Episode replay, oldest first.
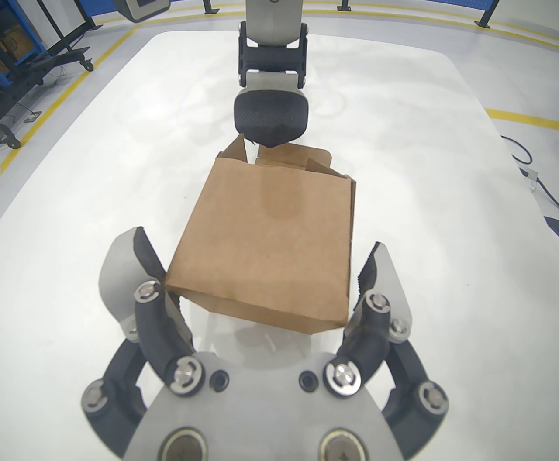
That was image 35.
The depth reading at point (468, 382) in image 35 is 13.5 cm.
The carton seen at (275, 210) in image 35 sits 9.7 cm from the camera.
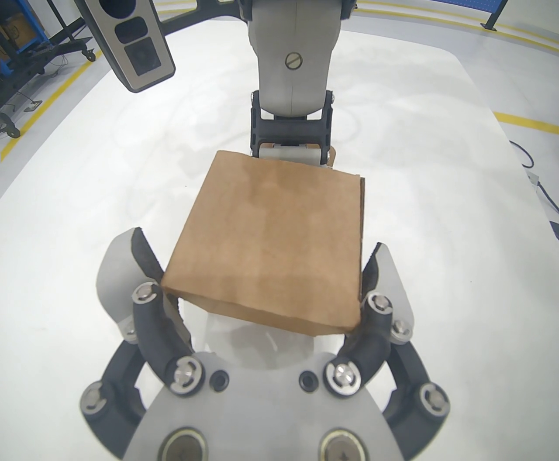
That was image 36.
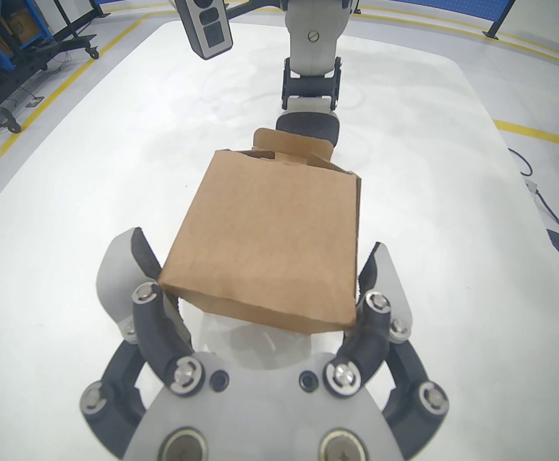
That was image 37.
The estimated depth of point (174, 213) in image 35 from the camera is 20.4 cm.
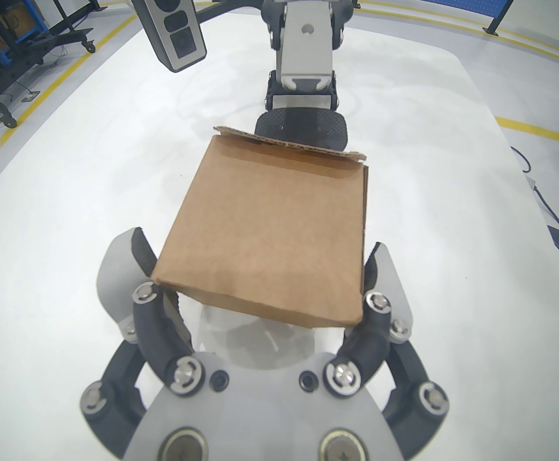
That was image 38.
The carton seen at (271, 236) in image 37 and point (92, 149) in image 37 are 26.5 cm apart.
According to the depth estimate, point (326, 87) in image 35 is 30.7 cm from the camera.
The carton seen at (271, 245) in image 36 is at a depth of 9.2 cm.
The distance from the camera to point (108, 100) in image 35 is 29.9 cm.
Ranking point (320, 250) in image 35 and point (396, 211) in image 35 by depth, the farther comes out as point (396, 211) in image 35.
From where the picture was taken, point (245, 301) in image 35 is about 7.9 cm away.
